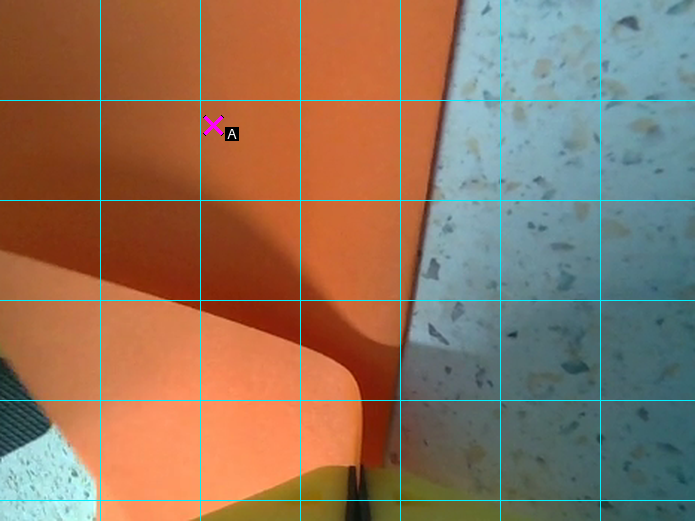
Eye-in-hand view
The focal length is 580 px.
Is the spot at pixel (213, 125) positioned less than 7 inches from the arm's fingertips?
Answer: Yes
